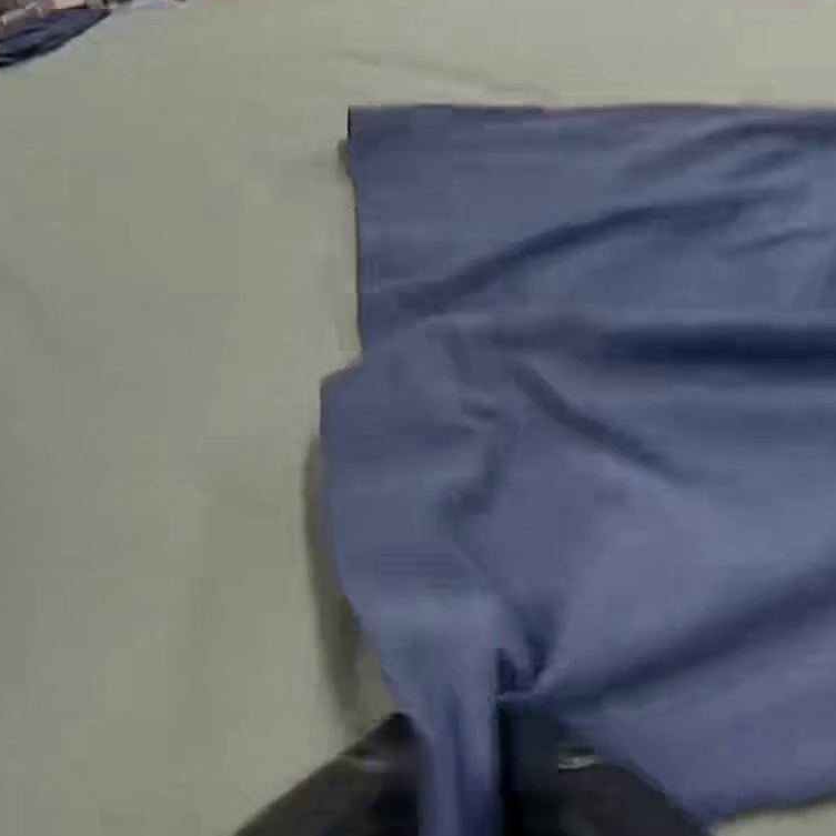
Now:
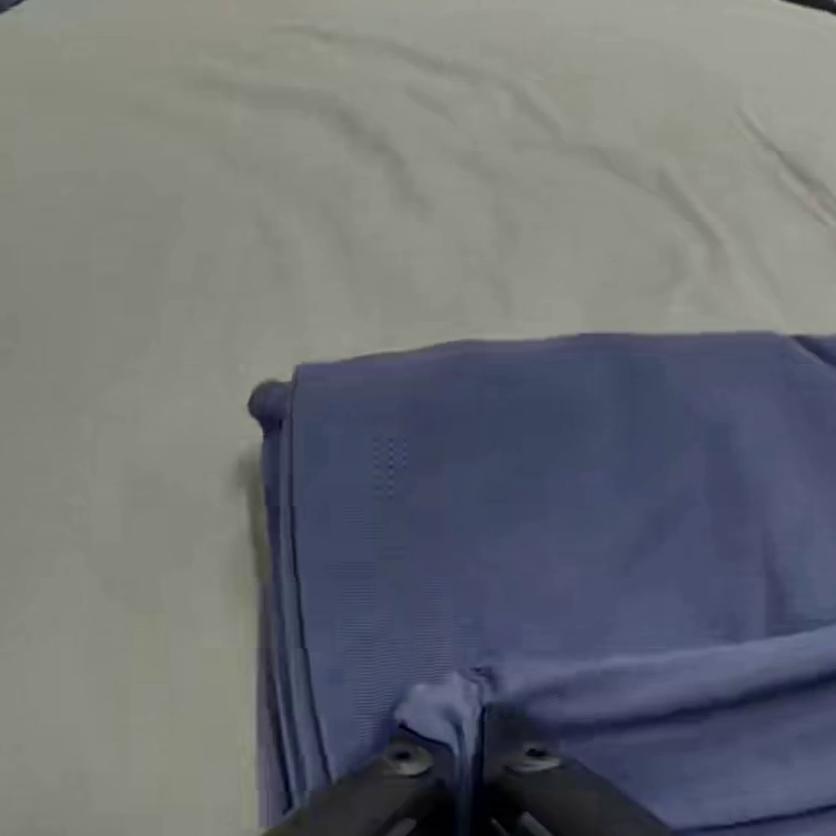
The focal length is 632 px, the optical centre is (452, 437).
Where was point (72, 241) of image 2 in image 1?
[143, 258]
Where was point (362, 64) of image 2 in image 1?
[414, 77]
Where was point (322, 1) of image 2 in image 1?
[372, 17]
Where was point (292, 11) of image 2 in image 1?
[343, 28]
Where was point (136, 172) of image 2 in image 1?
[201, 191]
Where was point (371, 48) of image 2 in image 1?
[422, 60]
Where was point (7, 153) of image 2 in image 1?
[75, 179]
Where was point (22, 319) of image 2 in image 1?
[99, 332]
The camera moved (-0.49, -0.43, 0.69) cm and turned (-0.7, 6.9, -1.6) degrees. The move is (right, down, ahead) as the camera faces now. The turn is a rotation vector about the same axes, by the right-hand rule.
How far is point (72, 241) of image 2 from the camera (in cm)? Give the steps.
Same point in image 1: (143, 258)
Lens distortion: too large to triangulate
Depth ≈ 20.8 cm
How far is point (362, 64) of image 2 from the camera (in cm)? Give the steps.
Same point in image 1: (414, 77)
Lens distortion: too large to triangulate
Depth ≈ 34.2 cm
